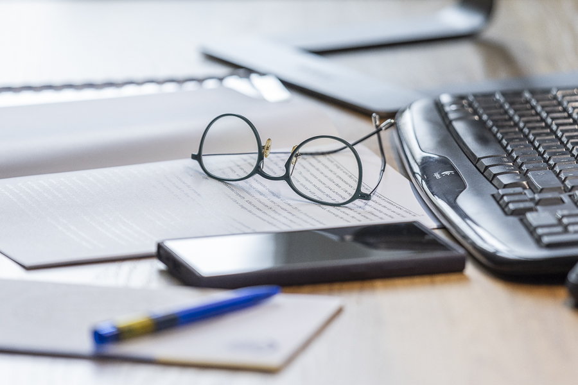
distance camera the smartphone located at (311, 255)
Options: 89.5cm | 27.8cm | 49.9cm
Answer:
49.9cm
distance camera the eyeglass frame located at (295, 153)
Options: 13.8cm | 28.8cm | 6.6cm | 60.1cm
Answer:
60.1cm
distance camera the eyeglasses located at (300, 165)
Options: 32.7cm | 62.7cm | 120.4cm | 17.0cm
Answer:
62.7cm
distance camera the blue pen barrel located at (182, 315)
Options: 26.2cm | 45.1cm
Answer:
45.1cm
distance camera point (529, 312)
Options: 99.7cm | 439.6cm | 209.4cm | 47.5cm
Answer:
47.5cm
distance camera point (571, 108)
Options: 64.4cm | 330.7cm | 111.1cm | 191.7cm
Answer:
64.4cm
